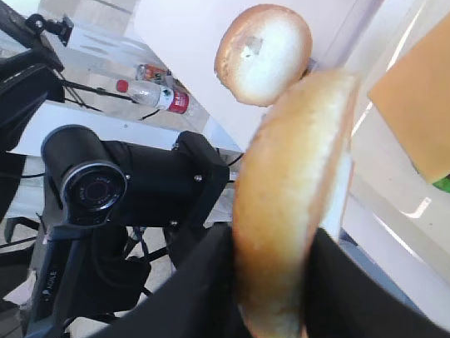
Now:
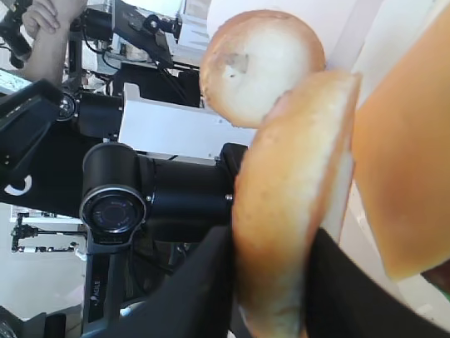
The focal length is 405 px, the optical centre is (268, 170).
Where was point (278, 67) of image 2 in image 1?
[281, 52]
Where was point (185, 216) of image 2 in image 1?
[156, 197]
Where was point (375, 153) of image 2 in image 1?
[406, 101]
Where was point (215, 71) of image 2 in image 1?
[236, 50]
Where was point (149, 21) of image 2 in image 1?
[33, 19]
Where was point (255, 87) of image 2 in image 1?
[262, 68]
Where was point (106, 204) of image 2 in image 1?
[91, 180]
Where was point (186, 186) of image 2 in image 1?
[158, 167]
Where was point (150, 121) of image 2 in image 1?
[49, 123]
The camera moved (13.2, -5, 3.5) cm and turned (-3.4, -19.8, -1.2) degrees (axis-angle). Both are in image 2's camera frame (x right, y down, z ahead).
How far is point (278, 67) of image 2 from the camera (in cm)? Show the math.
In image 1: (281, 52)
Lens distortion: small
Without the rotation = (281, 52) rotated by (3.4, 19.8, 1.2) degrees = (434, 17)
Disparity in x = 434 − 278 = 156 px
Pixels from centre = 434 − 268 = 166 px
Depth = (focal length × move right − pixels from centre × move ahead) ÷ disparity = (405 × 13.2 − 166 × 3.5) ÷ 156 = (5346 − 581) ÷ 156 = 4765 ÷ 156 = 30.5 cm
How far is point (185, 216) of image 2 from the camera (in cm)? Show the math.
In image 1: (156, 197)
Lens distortion: small
Without the rotation = (156, 197) rotated by (3.4, 19.8, 1.2) degrees = (299, 171)
Disparity in x = 299 − 185 = 114 px
Pixels from centre = 299 − 268 = 31 px
Depth = (focal length × move right − pixels from centre × move ahead) ÷ disparity = (405 × 13.2 − 31 × 3.5) ÷ 114 = (5346 − 108.5) ÷ 114 = 5237.5 ÷ 114 = 45.9 cm
